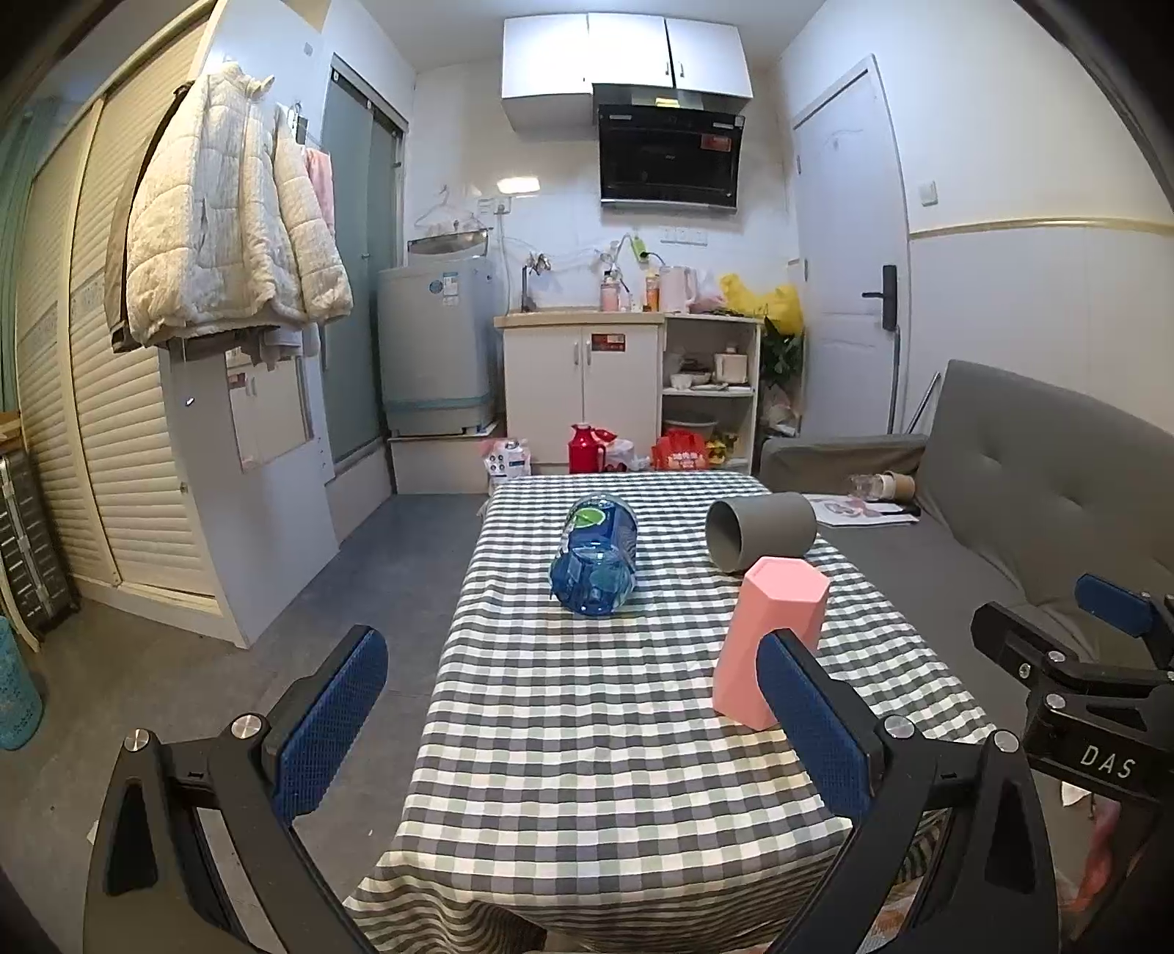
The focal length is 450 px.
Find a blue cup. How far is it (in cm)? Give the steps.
Pixel: (596, 566)
Endpoints: (560, 543), (635, 569)
Size in the image = sqrt((635 - 560)^2 + (569 - 543)^2) = 79 px
Actual size: about 6.2 cm
Distance from the camera = focal length * actual size / size in the image = 450 * 6.2 / 79 = 35.3 cm
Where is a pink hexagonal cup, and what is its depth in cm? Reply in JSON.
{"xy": [756, 620], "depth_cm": 22.7}
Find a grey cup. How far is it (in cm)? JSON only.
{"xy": [764, 530], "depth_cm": 38.8}
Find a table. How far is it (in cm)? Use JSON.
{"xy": [588, 771], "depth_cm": 22.1}
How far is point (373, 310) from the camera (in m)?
1.83
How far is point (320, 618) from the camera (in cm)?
115.1
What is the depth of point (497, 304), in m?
2.10
